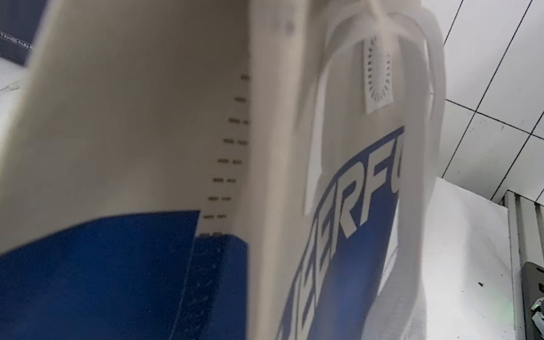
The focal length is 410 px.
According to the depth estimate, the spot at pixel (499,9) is 0.564 metres from the camera.
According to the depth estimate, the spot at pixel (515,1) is 0.556 metres from the camera.
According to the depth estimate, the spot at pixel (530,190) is 0.620 metres from the camera.
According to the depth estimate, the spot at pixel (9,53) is 0.569 metres from the camera.
